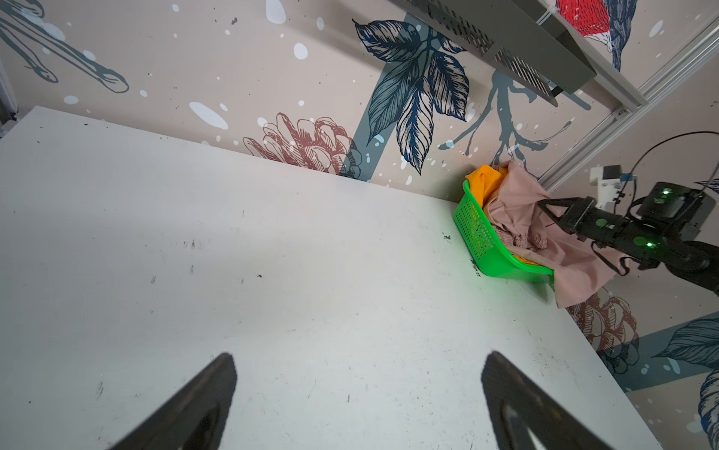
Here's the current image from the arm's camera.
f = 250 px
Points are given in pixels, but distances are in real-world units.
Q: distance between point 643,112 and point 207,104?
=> ~1002 millimeters
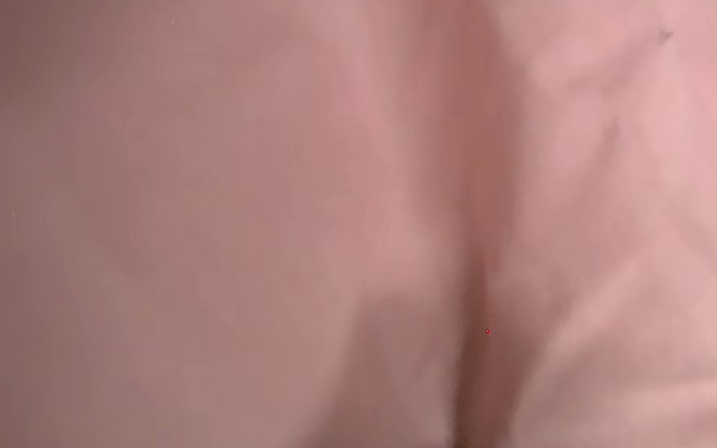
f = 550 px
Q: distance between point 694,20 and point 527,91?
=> ~27 millimeters
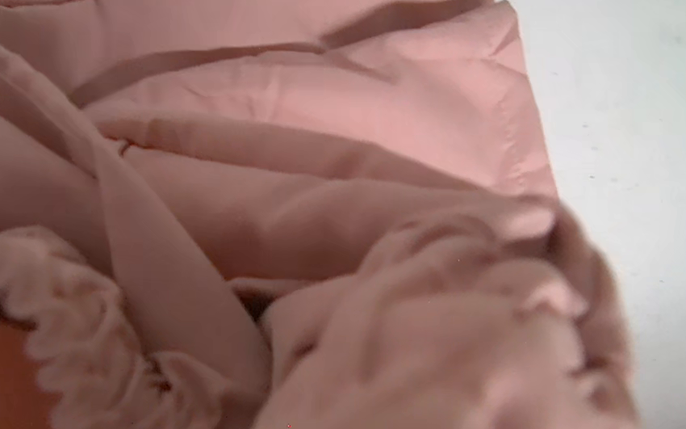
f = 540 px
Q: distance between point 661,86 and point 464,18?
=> ~134 millimeters
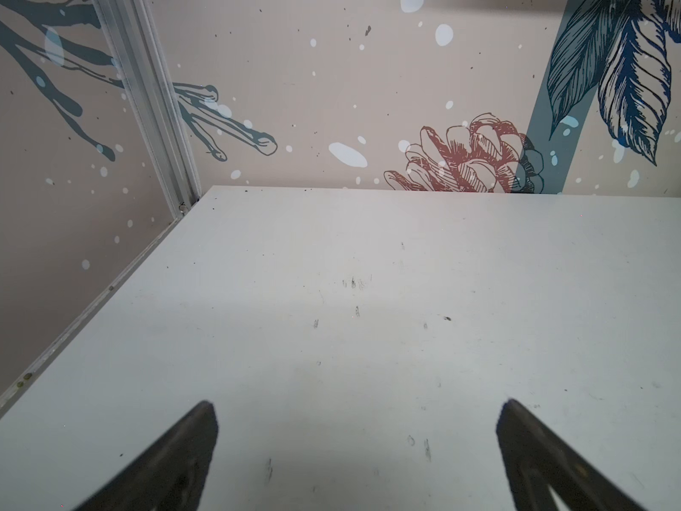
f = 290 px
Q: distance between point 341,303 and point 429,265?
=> ~114 millimeters
